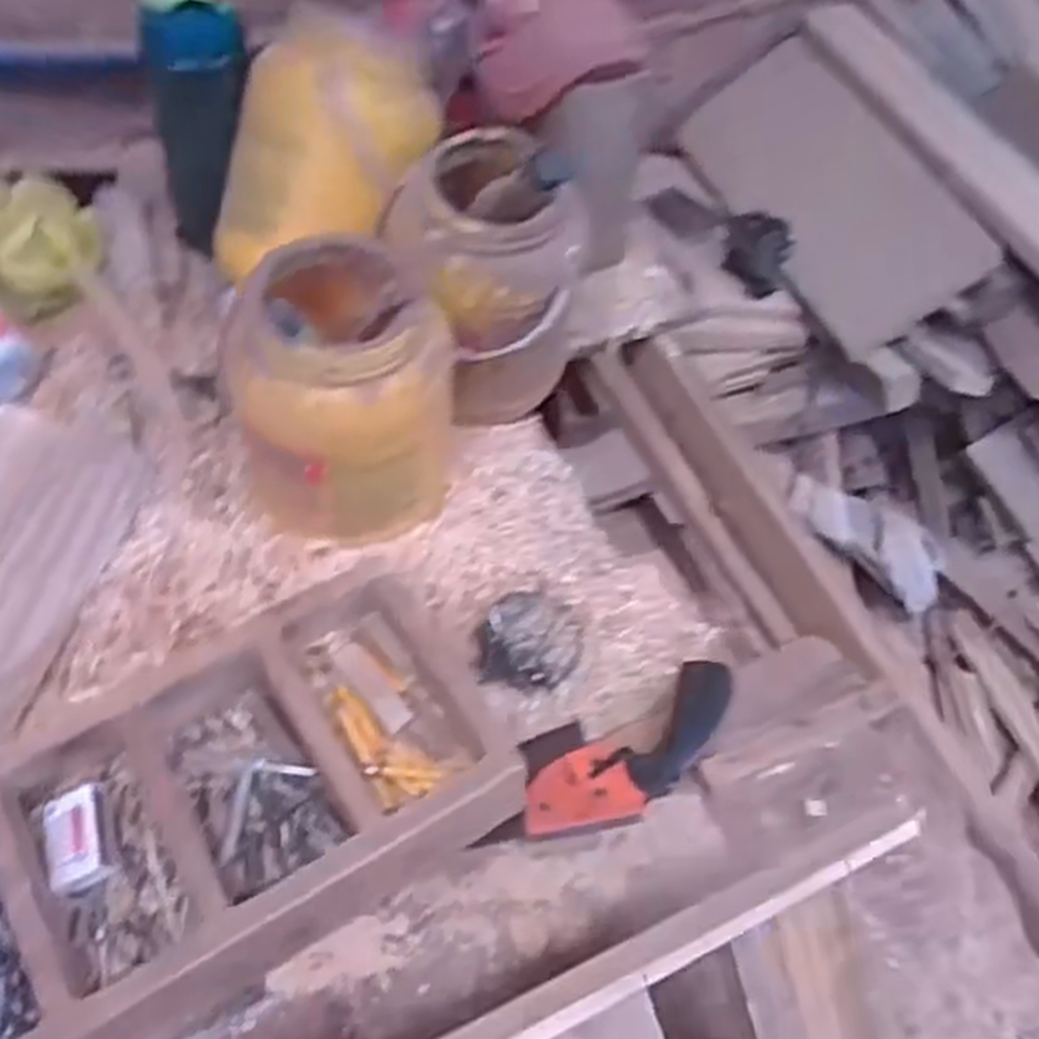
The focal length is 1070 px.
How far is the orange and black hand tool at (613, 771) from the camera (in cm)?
73.0
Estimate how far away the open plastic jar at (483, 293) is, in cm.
86.4
